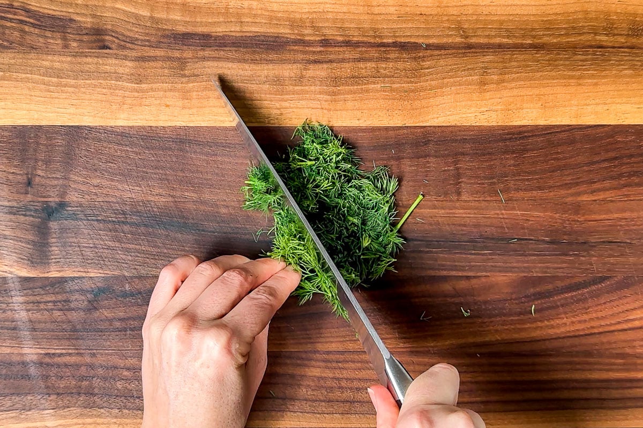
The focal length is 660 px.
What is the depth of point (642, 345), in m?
0.462
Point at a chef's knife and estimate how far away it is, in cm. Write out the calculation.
Position in the image: (348, 299)
Edges: (217, 81), (402, 399)
Size in pixels = sqrt((402 - 217)**2 + (399 - 81)**2) = 368 px
Real size ~ 22.0 cm
Depth = focal length * real size / size in pixels = 660 * 22.0 / 368 = 39.5 cm
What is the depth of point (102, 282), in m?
0.457
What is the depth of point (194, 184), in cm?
46.0
